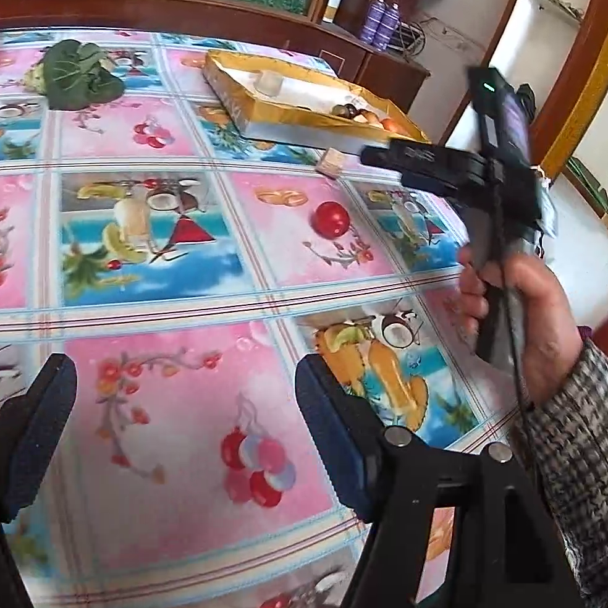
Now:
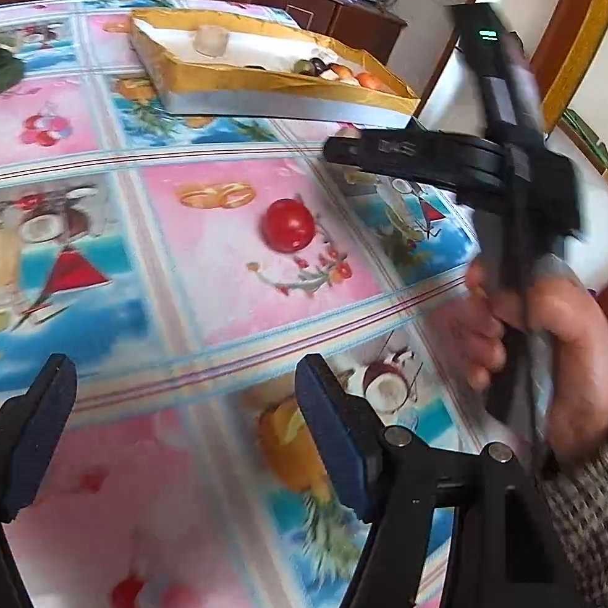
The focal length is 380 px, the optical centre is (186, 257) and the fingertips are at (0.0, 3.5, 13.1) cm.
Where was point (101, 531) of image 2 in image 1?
[216, 395]
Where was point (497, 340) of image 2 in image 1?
[482, 296]
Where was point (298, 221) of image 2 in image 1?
[339, 216]
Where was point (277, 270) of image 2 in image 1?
[323, 248]
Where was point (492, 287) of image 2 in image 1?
[479, 263]
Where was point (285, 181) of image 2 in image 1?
[328, 193]
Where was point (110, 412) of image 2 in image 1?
[220, 318]
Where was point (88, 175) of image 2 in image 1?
[192, 171]
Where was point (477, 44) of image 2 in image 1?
[481, 93]
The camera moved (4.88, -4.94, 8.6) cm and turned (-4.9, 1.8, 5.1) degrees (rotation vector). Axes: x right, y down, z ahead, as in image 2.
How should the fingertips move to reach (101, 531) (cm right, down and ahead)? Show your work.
Same point in image 1: (216, 395)
Lens distortion: too large to triangulate
Estimated depth ≈ 11.7 cm
Right of the camera ≈ -3.3 cm
Down from the camera ≈ 10.6 cm
From the fingertips = (right, down, depth) − fingertips = (-3.3, 10.6, 11.7) − (0.0, 3.5, 13.1) = (-3.3, 7.1, -1.4) cm
Would closing now pinch that exact spot? no
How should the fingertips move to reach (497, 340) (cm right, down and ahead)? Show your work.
Same point in image 1: (482, 296)
Lens distortion: too large to triangulate
Estimated depth ≈ 13.9 cm
Right of the camera ≈ 15.5 cm
Down from the camera ≈ 4.1 cm
From the fingertips = (right, down, depth) − fingertips = (15.5, 4.1, 13.9) − (0.0, 3.5, 13.1) = (15.5, 0.6, 0.8) cm
Would closing now pinch that exact spot? no
